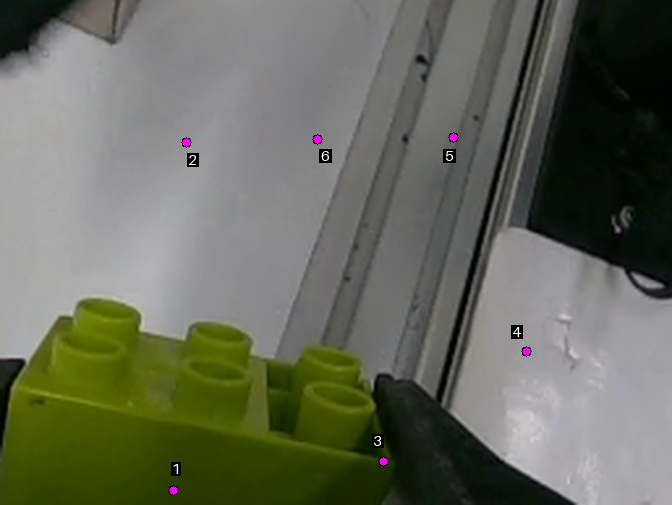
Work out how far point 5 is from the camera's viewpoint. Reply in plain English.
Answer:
Point 5 has a depth from the camera of 45.8 centimetres.
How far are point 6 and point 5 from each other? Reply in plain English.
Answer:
The Euclidean distance from point 6 to point 5 measures 7.0 centimetres.
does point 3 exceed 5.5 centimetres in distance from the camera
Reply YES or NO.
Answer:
YES.
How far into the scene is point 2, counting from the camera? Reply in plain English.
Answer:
From the lens, point 2 is about 40.3 centimetres away.
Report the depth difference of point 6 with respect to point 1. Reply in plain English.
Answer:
Subtracting the depth of point 1 from that of point 6 gives 29.6 centimetres.
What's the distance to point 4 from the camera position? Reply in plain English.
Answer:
Point 4 is at a depth of 39.8 centimetres.
